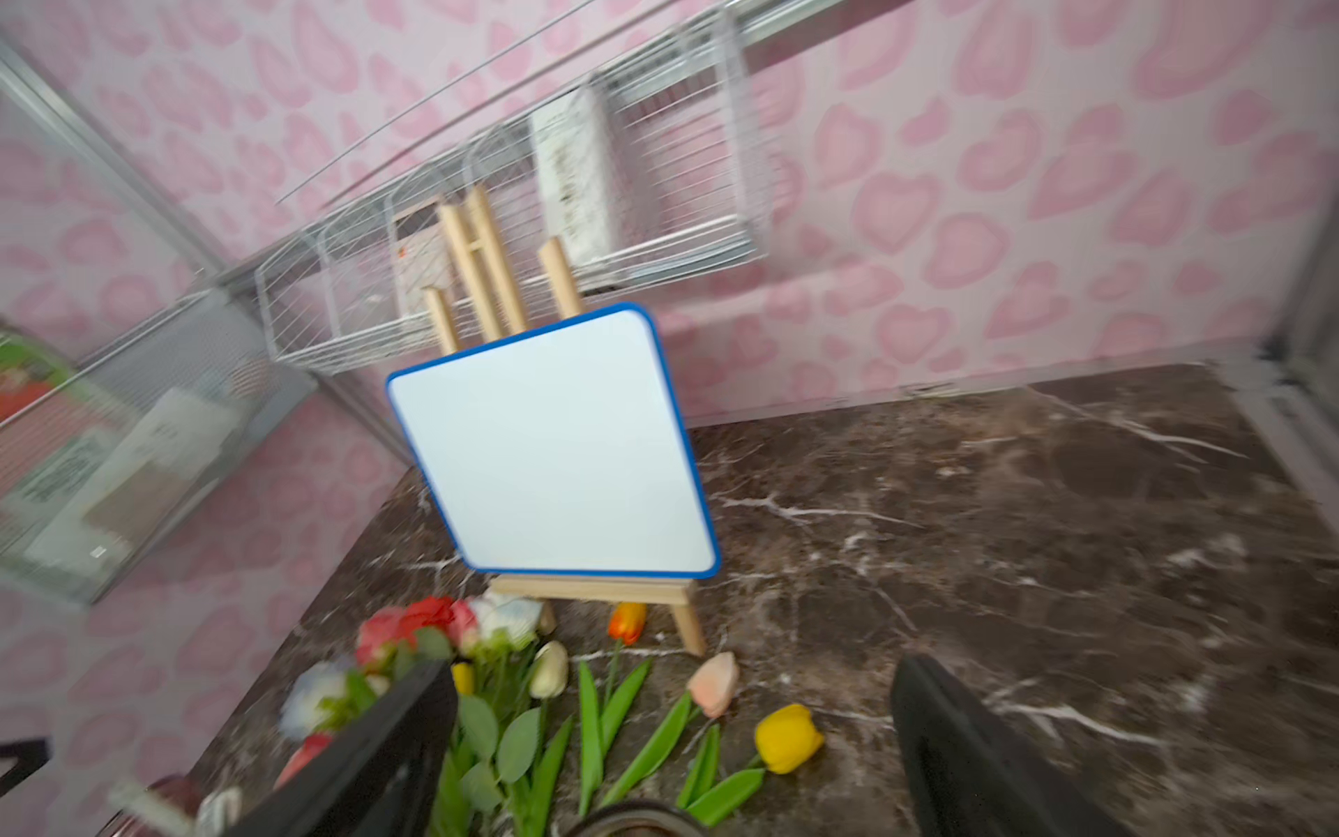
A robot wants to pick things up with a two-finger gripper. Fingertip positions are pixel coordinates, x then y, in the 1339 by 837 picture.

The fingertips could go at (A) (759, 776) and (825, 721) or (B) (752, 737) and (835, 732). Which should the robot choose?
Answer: B

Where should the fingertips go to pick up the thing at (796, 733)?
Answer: [[774, 708], [812, 785]]

